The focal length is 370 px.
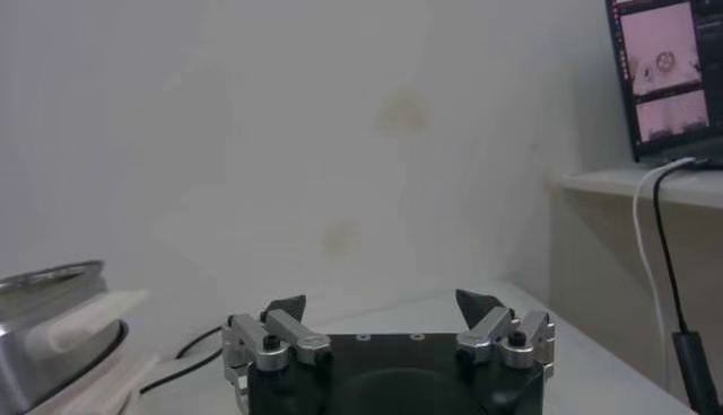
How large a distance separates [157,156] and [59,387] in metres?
0.390

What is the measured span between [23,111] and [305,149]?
42.7 cm

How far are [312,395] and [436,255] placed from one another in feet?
1.771

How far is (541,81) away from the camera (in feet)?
2.041

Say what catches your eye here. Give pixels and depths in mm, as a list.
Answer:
- steamer [44, 321]: 278 mm

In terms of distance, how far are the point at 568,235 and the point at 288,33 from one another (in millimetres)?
587

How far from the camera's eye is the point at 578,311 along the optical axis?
69.1 centimetres

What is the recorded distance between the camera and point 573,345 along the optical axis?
1.436 feet

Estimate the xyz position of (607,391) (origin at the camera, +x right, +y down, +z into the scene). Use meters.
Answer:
(0.234, 0.171, 0.355)

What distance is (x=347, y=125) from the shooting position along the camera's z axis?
0.601 metres

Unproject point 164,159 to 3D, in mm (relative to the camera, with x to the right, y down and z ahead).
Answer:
(-317, -87, 586)

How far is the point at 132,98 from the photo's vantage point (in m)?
0.568

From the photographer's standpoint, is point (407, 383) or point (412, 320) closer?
point (407, 383)

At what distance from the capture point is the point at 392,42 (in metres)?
0.588

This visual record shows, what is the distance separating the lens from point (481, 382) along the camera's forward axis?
0.132 meters

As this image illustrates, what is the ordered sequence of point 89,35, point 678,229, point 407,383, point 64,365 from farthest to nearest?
point 678,229, point 89,35, point 64,365, point 407,383

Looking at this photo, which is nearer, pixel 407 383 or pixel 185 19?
pixel 407 383

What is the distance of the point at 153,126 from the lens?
1.892 feet
